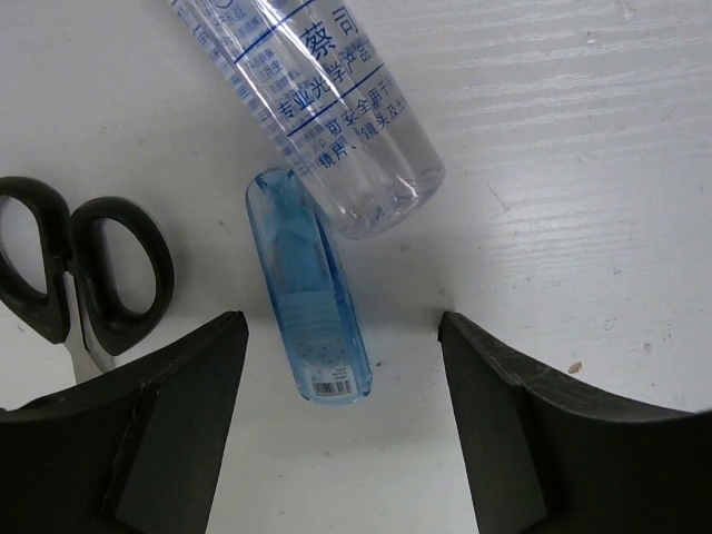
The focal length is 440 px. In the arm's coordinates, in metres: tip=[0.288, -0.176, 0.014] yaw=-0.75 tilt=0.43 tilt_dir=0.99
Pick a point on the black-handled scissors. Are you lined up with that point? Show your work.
Black-handled scissors: at (80, 294)
Spot straight below the gripper: (342, 320)
Error right in the picture: about -0.090 m
Error up in the picture: about 0.009 m
Picture right, in the arm's axes = (cos(yaw), sin(yaw)) = (cos(-0.75), sin(-0.75)) = (0.732, -0.682)
Picture up, in the arm's axes = (-sin(yaw), cos(yaw)) = (0.682, 0.732)
Move = error right * picture right + error up * picture up = -0.090 * (0.732, -0.682) + 0.009 * (0.682, 0.732) = (-0.060, 0.068) m
Goal = tip + move = (0.288, -0.176) + (-0.060, 0.068) = (0.228, -0.108) m
Distance to move = sqrt((-0.060)^2 + 0.068^2) = 0.091 m
Lined up (within 0.02 m)? 0.091 >= 0.02, so no
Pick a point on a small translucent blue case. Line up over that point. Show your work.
Small translucent blue case: at (303, 269)
Spot straight below the gripper: (342, 320)
Error right in the picture: about -0.010 m
Error up in the picture: about 0.025 m
Picture right, in the arm's axes = (cos(yaw), sin(yaw)) = (cos(-0.75), sin(-0.75)) = (0.732, -0.682)
Picture up, in the arm's axes = (-sin(yaw), cos(yaw)) = (0.682, 0.732)
Move = error right * picture right + error up * picture up = -0.010 * (0.732, -0.682) + 0.025 * (0.682, 0.732) = (0.010, 0.025) m
Goal = tip + move = (0.288, -0.176) + (0.010, 0.025) = (0.298, -0.151) m
Distance to move = sqrt(0.010^2 + 0.025^2) = 0.027 m
Lined up before moving (within 0.02 m)? 0.027 >= 0.02, so no
